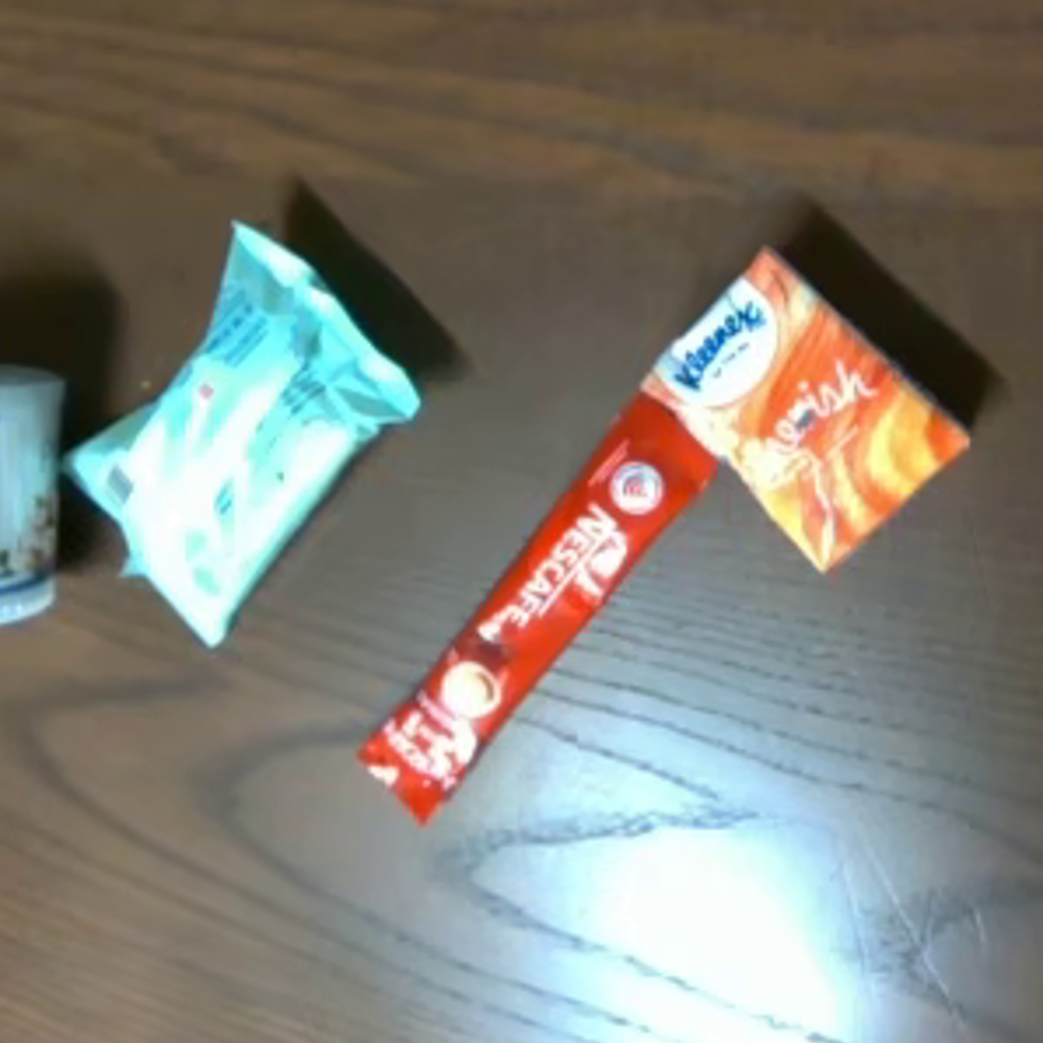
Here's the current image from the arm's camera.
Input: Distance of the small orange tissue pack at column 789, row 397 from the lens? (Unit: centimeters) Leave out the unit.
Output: 29.5
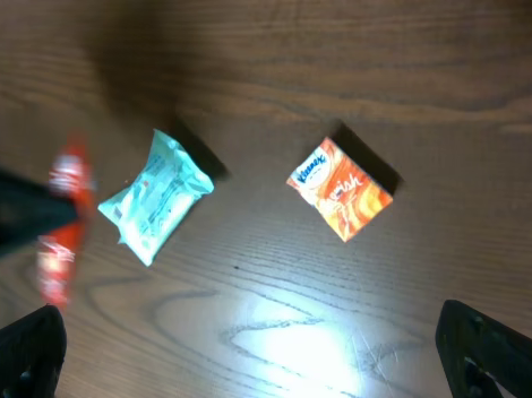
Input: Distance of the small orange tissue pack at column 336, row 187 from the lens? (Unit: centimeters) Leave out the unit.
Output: 29.4
